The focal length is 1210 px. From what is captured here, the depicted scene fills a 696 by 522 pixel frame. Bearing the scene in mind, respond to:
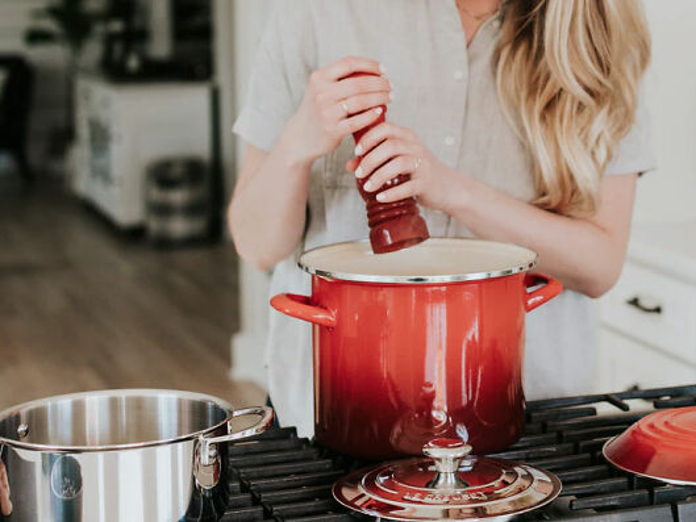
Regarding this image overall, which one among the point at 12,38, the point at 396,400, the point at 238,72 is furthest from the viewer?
the point at 12,38

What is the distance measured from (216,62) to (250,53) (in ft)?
9.31

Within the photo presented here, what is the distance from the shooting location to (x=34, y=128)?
1059 centimetres

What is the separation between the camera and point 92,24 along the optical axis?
9.38 metres

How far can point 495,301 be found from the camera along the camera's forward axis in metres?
0.96

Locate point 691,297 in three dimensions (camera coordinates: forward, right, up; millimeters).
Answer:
(2438, 699, -75)

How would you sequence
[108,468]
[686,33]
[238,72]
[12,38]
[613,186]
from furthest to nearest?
[12,38] > [238,72] > [686,33] > [613,186] > [108,468]

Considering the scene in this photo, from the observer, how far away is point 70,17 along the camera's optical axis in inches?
360

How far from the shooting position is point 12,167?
10.5 metres

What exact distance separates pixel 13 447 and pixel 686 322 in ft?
6.14

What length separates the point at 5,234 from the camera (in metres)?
7.80

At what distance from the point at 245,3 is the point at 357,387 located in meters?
3.62

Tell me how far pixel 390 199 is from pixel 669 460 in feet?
1.01

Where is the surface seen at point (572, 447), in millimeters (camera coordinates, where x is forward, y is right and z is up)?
(1027, 192, -160)

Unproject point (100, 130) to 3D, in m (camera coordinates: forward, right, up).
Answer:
(7.97, -1.62, 0.85)

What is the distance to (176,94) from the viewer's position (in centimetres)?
748

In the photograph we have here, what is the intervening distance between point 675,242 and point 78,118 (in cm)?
695

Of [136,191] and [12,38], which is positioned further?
[12,38]

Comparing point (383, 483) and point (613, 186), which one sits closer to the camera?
point (383, 483)

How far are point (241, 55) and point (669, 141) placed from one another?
7.00 ft

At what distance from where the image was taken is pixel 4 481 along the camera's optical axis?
0.84m

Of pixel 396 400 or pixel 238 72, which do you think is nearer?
pixel 396 400

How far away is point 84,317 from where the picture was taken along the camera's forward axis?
5778mm
